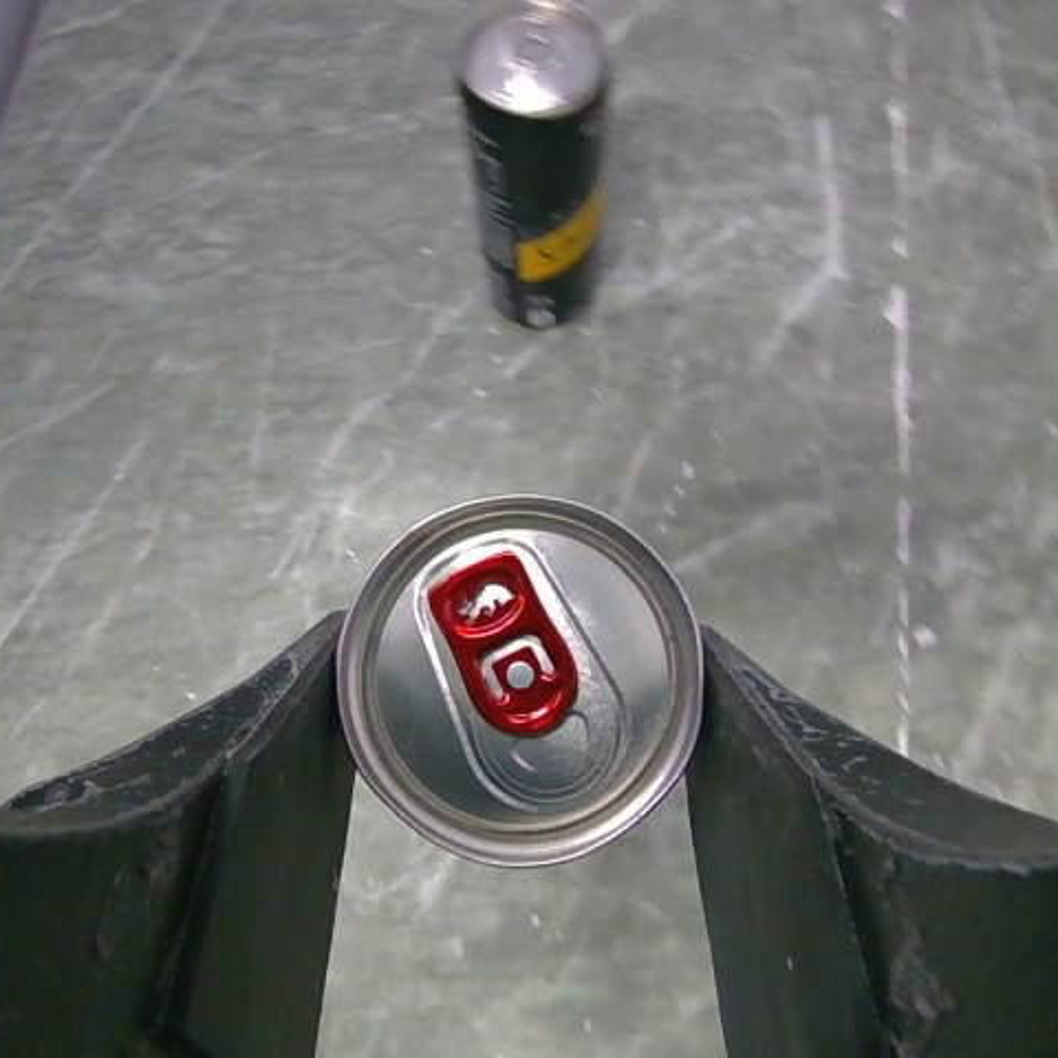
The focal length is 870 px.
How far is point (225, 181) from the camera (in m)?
0.472
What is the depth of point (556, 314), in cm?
41.4
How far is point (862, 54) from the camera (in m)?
0.472
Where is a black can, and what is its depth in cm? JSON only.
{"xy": [534, 71], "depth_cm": 29.8}
